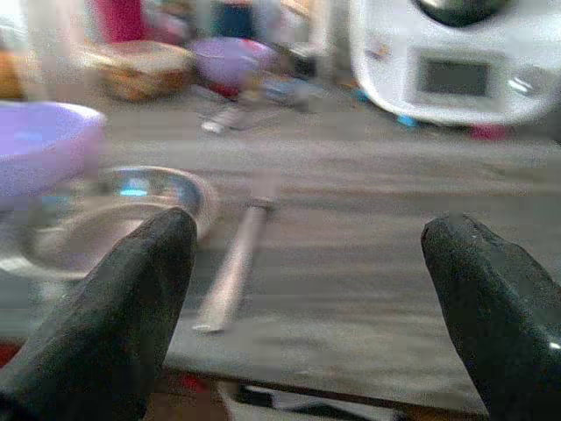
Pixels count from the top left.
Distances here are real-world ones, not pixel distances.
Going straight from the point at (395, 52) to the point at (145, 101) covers 382 mm.
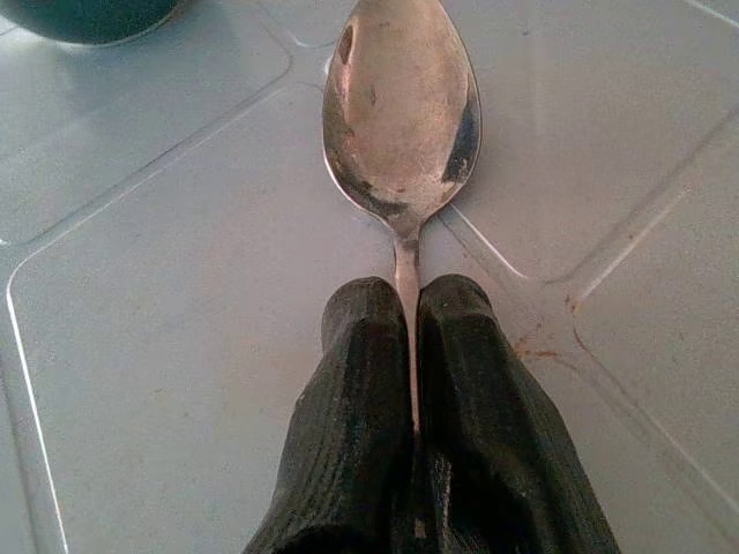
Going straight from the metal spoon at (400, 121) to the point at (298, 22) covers 63 mm.
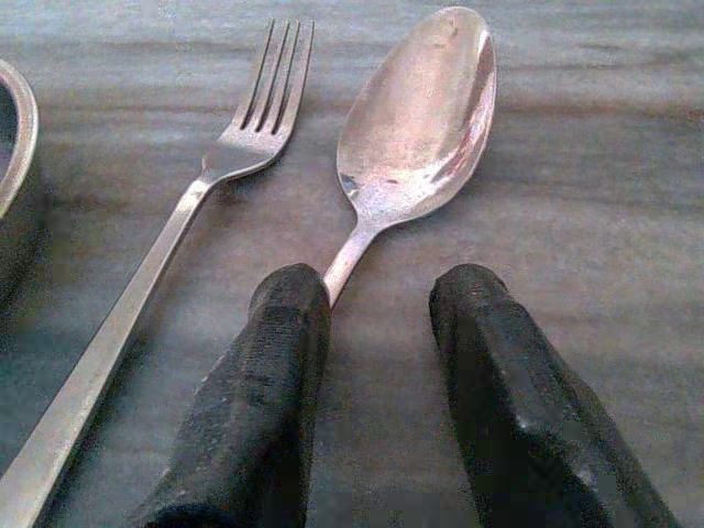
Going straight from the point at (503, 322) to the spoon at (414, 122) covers 72 mm.
